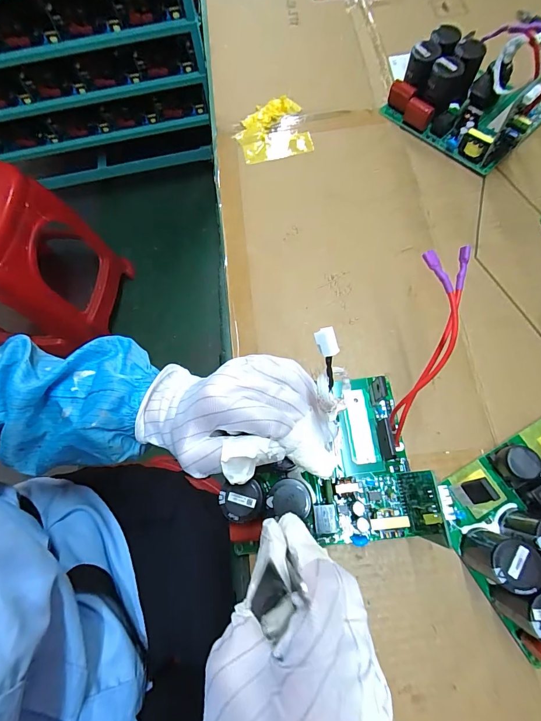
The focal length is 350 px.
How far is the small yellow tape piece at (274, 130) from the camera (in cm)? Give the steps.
Edges: (234, 135), (301, 118)
True size ~ 7.6 cm
Size in the image = sqrt((301 - 234)**2 + (135 - 118)**2) = 69 px
Distance = focal length * true size / size in the image = 350 * 7.6 / 69 = 38.6 cm
